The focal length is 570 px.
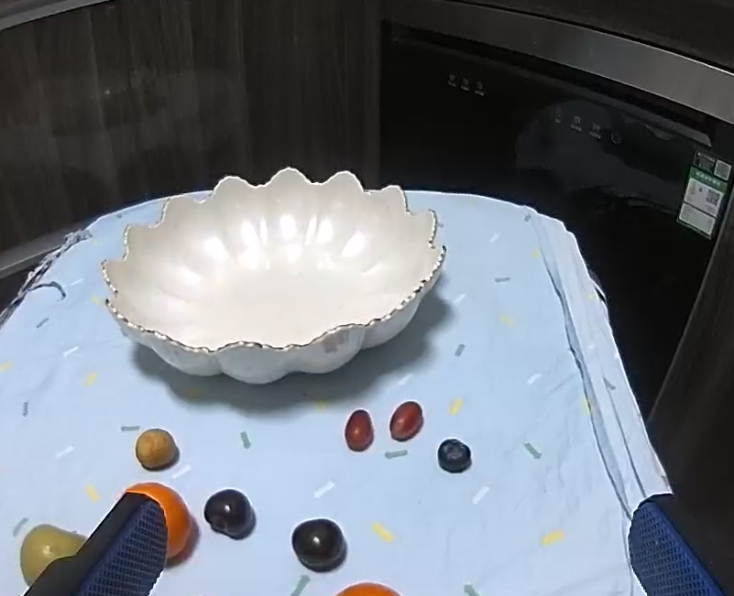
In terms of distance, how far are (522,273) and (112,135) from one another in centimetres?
57.4

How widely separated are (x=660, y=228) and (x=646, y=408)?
0.24m

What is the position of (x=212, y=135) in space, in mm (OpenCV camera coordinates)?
(-232, -244, 804)

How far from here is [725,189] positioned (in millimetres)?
465

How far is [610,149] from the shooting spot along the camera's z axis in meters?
0.57

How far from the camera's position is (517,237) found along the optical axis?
570 millimetres

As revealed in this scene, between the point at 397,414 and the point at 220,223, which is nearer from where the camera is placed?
the point at 397,414

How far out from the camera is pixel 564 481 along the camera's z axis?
0.33 metres

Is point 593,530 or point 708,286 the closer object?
point 593,530

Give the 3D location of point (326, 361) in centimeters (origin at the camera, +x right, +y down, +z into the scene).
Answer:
(-2.7, 4.3, 38.4)

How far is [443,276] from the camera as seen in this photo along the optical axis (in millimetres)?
531

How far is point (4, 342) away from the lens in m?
0.45

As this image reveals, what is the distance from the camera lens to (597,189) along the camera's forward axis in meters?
0.61

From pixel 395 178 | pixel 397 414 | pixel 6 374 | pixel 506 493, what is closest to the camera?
pixel 506 493

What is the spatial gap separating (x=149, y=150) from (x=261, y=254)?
340 millimetres

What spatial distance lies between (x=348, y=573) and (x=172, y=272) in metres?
0.33

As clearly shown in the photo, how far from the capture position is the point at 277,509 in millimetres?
327

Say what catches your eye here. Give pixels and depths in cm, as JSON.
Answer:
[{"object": "bowl", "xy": [133, 269], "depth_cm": 47.2}]
